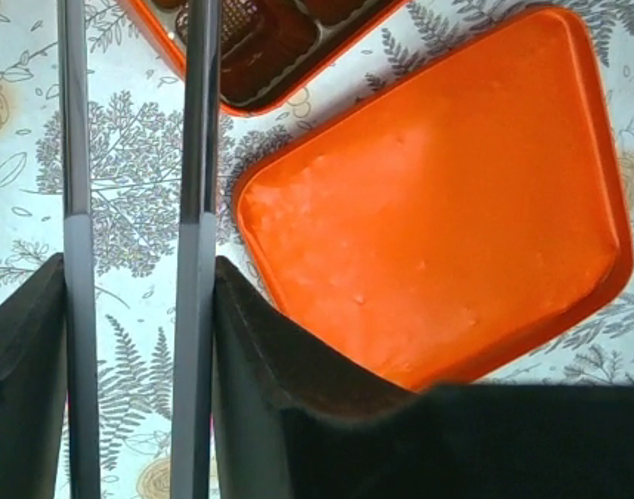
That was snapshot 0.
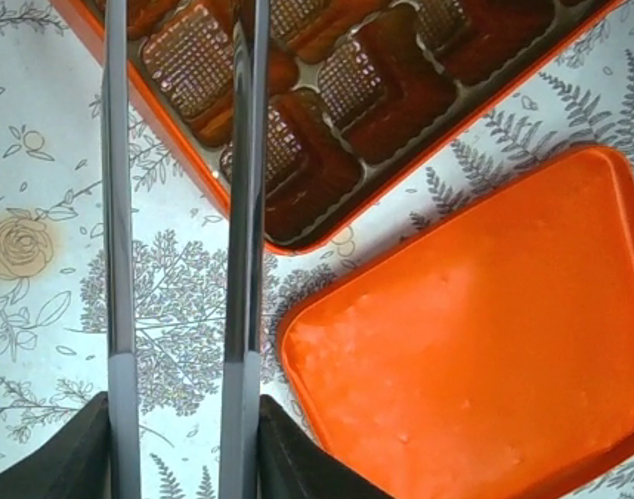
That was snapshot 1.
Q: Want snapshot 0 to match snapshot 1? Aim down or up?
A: up
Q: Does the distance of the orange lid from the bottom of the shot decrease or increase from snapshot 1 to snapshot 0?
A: increase
